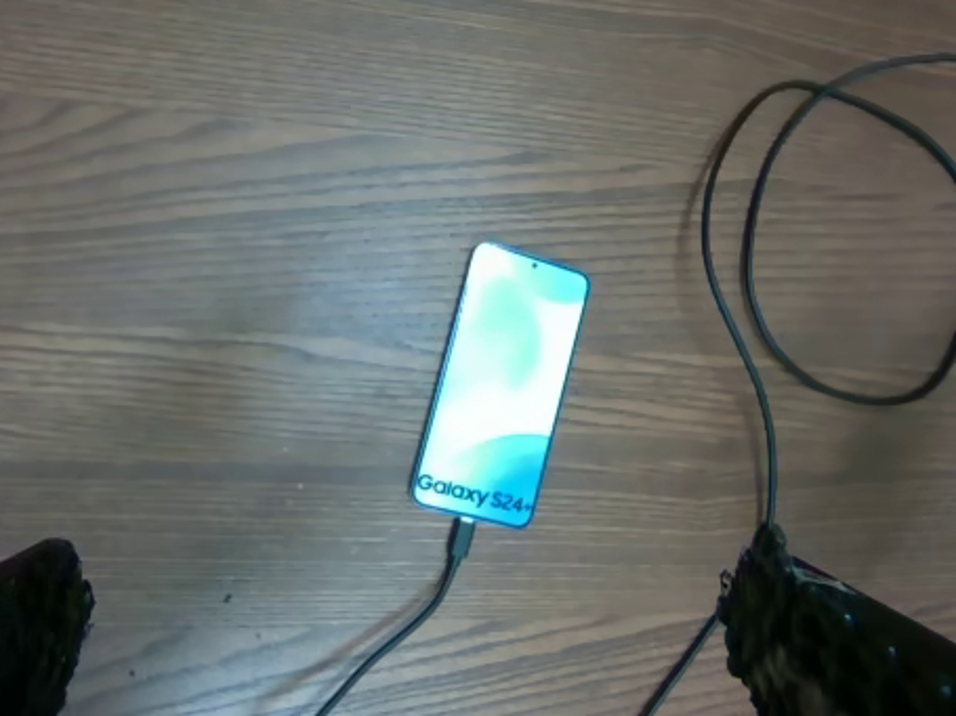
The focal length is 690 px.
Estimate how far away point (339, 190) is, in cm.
39.4
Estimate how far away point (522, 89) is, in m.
0.418
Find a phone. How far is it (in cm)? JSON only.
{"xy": [524, 295], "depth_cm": 40.5}
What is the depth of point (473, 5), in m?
0.414
